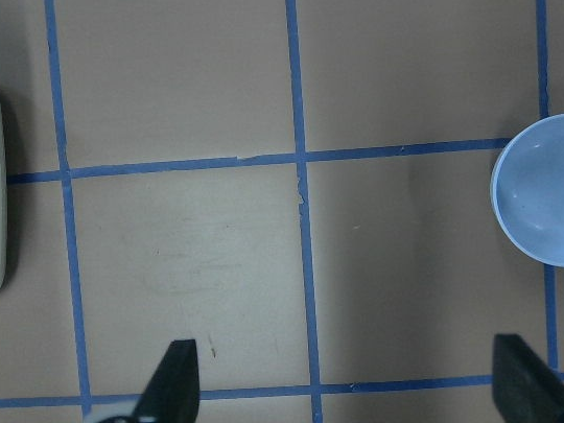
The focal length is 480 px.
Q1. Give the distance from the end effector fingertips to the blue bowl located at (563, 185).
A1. Roughly 392 mm.

